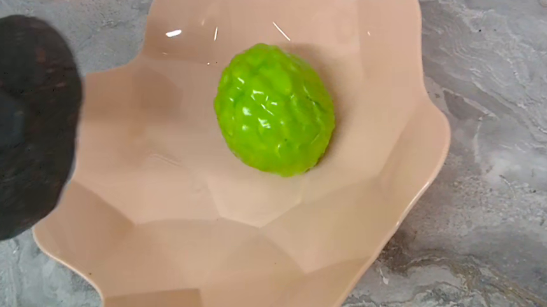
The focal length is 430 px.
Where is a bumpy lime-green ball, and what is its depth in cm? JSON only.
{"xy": [273, 100], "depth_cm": 24.2}
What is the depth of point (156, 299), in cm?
23.9
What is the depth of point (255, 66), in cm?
24.9
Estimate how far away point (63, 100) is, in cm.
17.6
